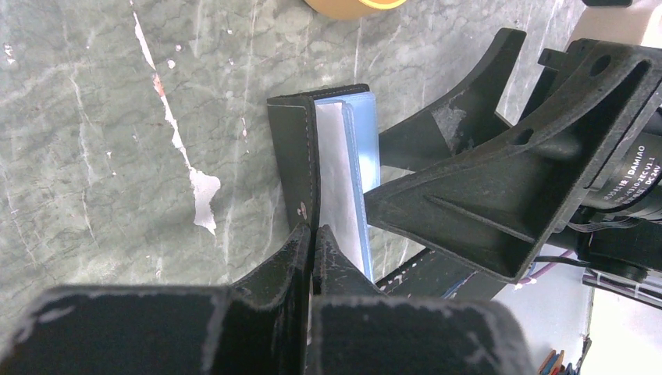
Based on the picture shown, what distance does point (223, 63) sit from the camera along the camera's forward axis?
7.07 inches

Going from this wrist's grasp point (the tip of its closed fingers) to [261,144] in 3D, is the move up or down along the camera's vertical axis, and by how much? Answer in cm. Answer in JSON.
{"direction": "up", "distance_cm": 4.5}

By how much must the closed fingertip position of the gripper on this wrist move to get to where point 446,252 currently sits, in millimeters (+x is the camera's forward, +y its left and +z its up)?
(11, -61, -13)

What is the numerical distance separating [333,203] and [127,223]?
0.103 metres

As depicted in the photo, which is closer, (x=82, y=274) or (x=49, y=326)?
(x=49, y=326)

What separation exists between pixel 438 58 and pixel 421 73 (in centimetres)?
2.4

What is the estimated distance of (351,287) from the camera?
7.9 cm

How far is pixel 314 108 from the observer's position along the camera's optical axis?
13.9 cm

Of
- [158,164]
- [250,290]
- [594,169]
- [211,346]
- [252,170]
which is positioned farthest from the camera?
[252,170]

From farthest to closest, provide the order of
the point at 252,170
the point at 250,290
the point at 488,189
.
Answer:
the point at 252,170 > the point at 488,189 > the point at 250,290

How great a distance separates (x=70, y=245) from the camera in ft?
0.502

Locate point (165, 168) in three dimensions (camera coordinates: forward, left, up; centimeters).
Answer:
(17.1, 8.4, 1.1)

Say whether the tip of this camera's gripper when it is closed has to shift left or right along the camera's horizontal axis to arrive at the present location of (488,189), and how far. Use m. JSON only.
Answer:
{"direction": "right", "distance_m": 0.076}

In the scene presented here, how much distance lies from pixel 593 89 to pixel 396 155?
0.414 ft

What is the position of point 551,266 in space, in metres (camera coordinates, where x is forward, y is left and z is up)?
(0.501, -0.332, -0.114)

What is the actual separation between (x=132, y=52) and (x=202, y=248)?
10.5 centimetres

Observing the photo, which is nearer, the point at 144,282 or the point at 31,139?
the point at 31,139

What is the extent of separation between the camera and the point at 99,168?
15.5cm

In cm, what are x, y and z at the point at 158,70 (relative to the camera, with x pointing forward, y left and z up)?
(16.2, 8.3, 5.8)

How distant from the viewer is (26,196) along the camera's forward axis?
141mm

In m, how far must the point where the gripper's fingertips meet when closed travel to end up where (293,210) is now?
0.060

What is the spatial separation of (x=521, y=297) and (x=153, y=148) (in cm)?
50.7

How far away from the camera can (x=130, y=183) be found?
0.163 meters

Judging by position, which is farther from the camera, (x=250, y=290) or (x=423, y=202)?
(x=423, y=202)

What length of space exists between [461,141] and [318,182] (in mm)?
127

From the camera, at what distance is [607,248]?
1.086ft

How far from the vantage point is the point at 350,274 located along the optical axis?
8.8 cm
